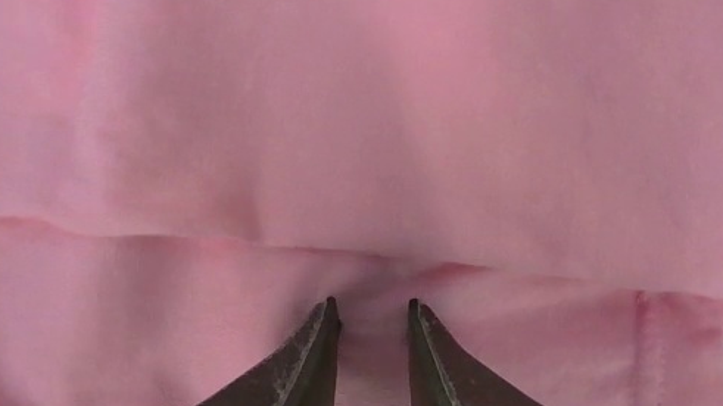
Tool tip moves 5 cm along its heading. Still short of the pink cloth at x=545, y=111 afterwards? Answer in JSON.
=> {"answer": false}
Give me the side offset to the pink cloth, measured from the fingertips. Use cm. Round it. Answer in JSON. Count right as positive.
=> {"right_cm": 4}
